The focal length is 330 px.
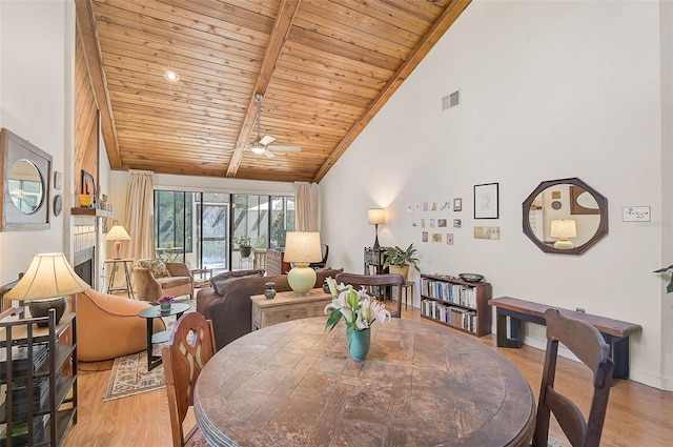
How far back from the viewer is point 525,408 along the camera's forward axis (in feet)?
3.22

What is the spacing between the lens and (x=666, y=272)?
2572mm

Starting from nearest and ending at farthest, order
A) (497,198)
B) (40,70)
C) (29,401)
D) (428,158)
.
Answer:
(29,401) → (40,70) → (497,198) → (428,158)

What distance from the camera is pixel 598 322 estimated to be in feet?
9.19

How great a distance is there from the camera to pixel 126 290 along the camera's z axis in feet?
18.8

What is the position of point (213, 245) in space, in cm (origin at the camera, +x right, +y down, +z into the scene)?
(-282, 51, 754)

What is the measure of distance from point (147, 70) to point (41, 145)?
2.57 meters

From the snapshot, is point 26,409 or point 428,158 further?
point 428,158

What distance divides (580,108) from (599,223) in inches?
43.2

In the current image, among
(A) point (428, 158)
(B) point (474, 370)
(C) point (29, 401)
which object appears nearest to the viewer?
(B) point (474, 370)

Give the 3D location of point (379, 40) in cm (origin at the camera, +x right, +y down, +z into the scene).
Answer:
(61, -262, 468)

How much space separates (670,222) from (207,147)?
666 cm

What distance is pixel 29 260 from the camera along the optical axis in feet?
7.57

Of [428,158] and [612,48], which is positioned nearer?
[612,48]

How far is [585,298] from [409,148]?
3.10 m

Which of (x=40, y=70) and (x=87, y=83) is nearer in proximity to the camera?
(x=40, y=70)

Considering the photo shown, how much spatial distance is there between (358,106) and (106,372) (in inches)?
205

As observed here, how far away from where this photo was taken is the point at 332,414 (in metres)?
0.96

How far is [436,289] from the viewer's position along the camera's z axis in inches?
172

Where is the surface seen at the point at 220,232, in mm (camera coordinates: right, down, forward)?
(-2708, 221, 7629)

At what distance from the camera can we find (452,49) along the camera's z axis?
4453 millimetres

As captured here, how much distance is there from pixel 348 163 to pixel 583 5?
4553mm

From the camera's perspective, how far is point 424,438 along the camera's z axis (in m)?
0.84
